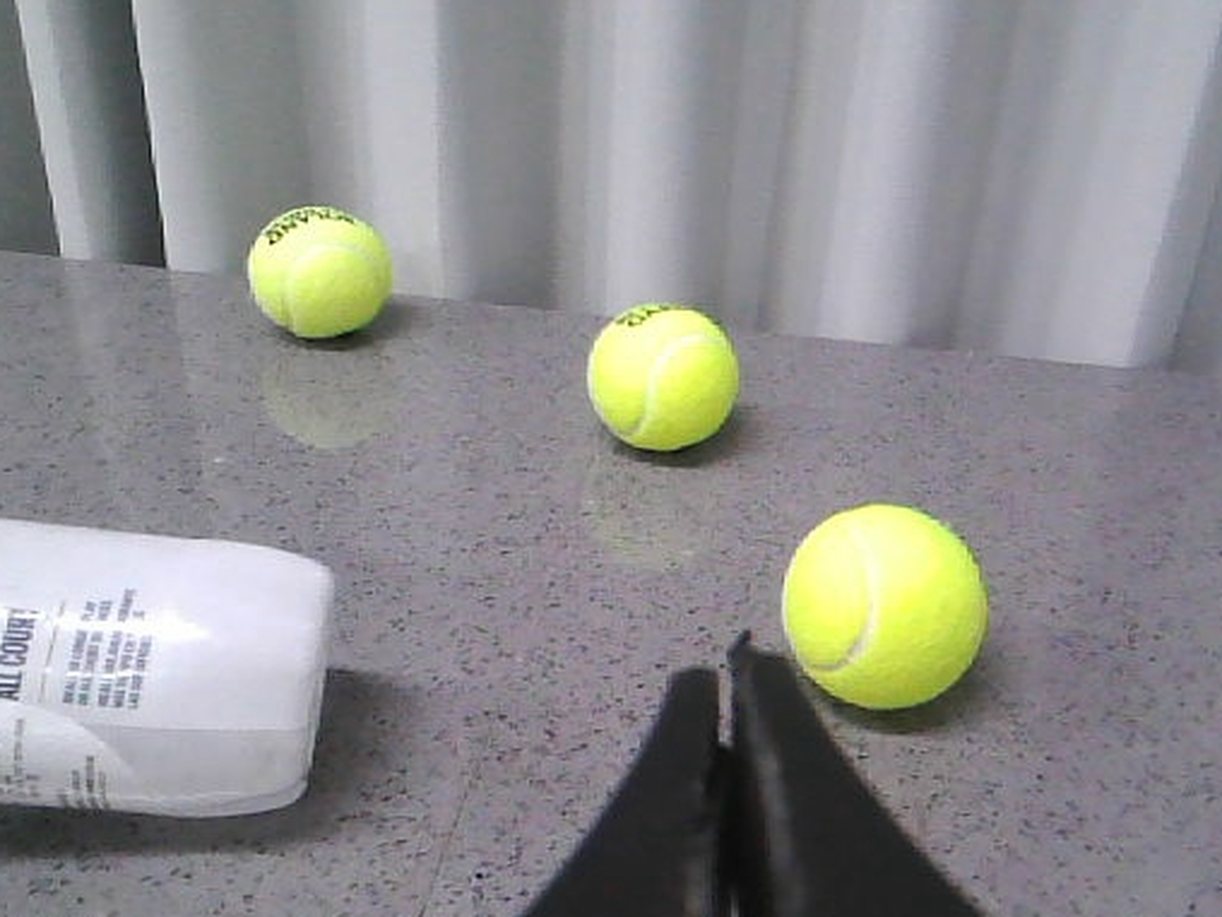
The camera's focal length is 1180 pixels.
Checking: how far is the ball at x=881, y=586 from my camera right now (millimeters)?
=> Relative to the camera, the ball at x=881, y=586 sits at a depth of 370 millimetres.
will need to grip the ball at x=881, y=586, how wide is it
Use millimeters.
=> The real width of the ball at x=881, y=586 is roughly 65 millimetres.
